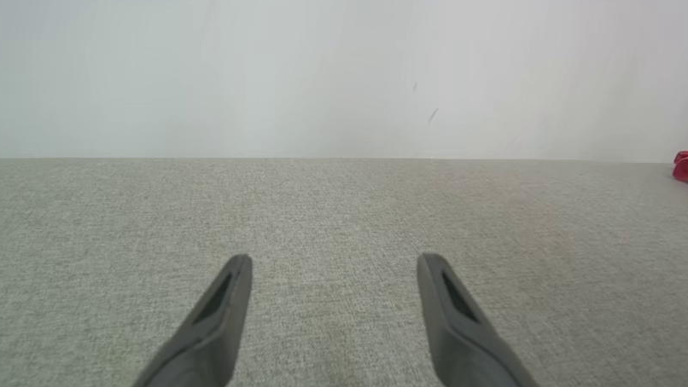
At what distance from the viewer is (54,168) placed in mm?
272

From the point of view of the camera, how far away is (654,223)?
0.282m

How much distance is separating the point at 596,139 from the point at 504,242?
1.611 ft

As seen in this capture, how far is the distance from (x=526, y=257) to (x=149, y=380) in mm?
199

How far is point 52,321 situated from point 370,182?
0.660 feet

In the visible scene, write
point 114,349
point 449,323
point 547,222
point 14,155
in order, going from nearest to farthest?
point 449,323 → point 114,349 → point 547,222 → point 14,155

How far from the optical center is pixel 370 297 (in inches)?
6.88

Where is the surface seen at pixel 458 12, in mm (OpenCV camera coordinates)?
(129, -205, 492)

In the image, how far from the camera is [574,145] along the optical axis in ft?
2.024

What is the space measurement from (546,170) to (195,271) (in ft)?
1.035

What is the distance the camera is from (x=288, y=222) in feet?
0.736

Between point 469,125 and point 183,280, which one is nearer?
point 183,280

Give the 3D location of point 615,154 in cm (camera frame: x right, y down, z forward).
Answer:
(41.0, -5.9, 64.7)

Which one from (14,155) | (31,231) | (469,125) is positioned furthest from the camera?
(469,125)

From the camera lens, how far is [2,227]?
0.194 m

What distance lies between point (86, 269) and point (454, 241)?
0.177 m

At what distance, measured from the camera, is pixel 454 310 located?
81mm

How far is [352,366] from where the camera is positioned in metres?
0.141

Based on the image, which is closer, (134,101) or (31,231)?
(31,231)

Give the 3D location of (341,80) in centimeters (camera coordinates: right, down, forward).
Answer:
(-0.4, -12.8, 48.6)

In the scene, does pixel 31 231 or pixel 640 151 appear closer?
pixel 31 231

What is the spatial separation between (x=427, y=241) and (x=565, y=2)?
45.2 centimetres

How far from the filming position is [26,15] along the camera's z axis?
37.7 cm
